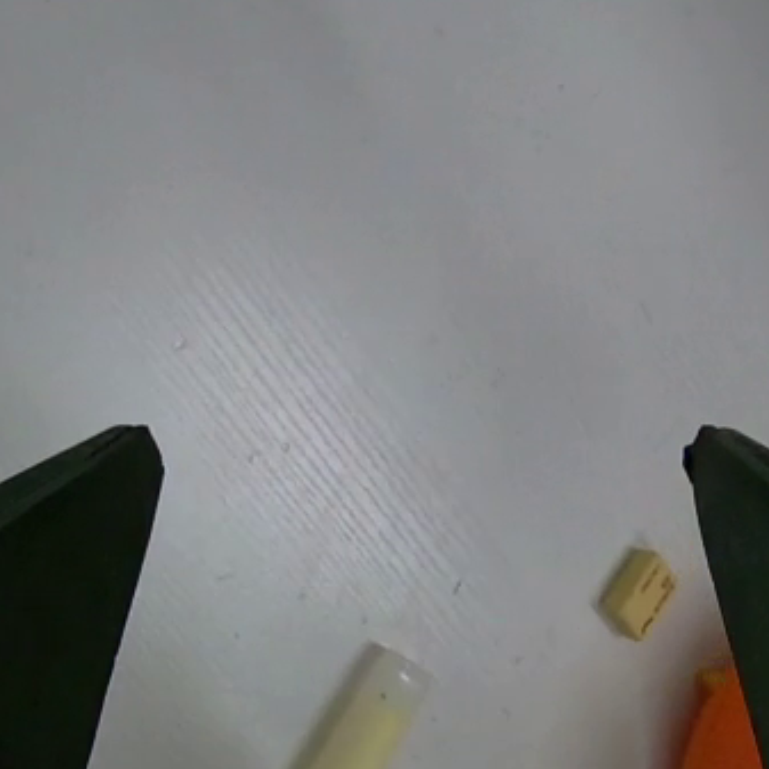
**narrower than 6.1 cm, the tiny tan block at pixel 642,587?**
Yes.

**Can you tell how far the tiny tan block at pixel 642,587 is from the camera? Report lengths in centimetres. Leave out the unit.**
37.6

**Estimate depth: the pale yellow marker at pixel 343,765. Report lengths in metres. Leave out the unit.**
0.294

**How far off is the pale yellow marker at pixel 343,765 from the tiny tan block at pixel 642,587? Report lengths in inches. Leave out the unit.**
5.8

